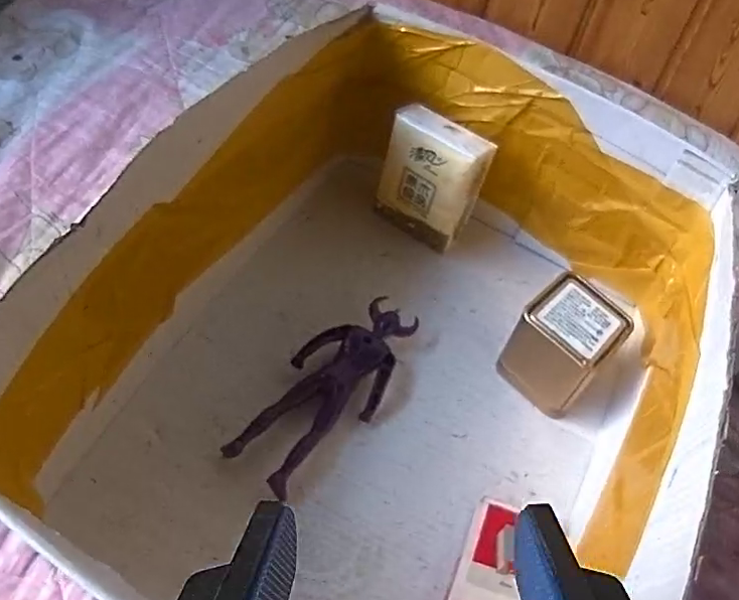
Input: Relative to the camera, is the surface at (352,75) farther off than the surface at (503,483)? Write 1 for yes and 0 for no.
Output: 1
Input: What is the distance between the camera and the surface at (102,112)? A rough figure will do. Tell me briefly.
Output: About 415 mm from the camera.
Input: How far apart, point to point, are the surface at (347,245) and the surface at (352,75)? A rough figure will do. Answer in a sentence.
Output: The distance is about 101 mm.
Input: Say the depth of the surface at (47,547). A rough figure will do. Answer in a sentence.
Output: I'd say 129 mm.
